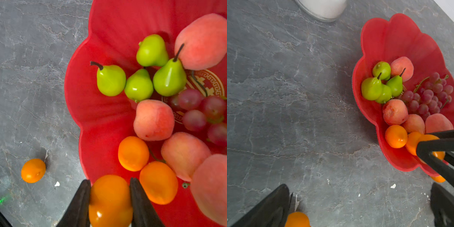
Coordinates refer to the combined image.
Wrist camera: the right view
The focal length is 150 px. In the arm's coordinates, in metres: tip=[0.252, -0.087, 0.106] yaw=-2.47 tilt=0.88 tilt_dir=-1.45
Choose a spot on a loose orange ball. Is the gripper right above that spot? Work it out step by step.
Loose orange ball: pixel (297, 224)
Where the gripper would land: (314, 171)
Offset right in the picture ≈ -0.020 m
Offset up in the picture ≈ -0.039 m
Picture right, in the arm's axes = (cos(yaw), sin(yaw)) = (cos(-2.47), sin(-2.47)) = (-0.783, -0.622)
Picture up, in the arm's axes = (-sin(yaw), cos(yaw)) = (0.622, -0.783)
Move = offset right × picture right + offset up × picture up = -0.020 × (-0.783, -0.622) + (-0.039) × (0.622, -0.783) = (-0.009, 0.043) m
New position = tip + move = (0.252, -0.087) + (-0.009, 0.043) = (0.243, -0.044) m
Length of the move = √((-0.009)² + 0.043²) = 0.044 m
Lined up (within 0.02 m)? 0.044 ≥ 0.02, so no
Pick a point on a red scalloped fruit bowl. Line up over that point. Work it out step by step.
Red scalloped fruit bowl: pixel (392, 38)
Where the gripper would land: (314, 171)
Offset right in the picture ≈ 0.119 m
Offset up in the picture ≈ 0.207 m
Picture right, in the arm's axes = (cos(yaw), sin(yaw)) = (cos(-2.47), sin(-2.47)) = (-0.783, -0.622)
Picture up, in the arm's axes = (-sin(yaw), cos(yaw)) = (0.622, -0.783)
Move = offset right × picture right + offset up × picture up = 0.119 × (-0.783, -0.622) + 0.207 × (0.622, -0.783) = (0.036, -0.236) m
New position = tip + move = (0.252, -0.087) + (0.036, -0.236) = (0.288, -0.323) m
Length of the move = √(0.036² + (-0.236)²) = 0.239 m
Lined up before moving (within 0.02 m)? 0.239 ≥ 0.02, so no
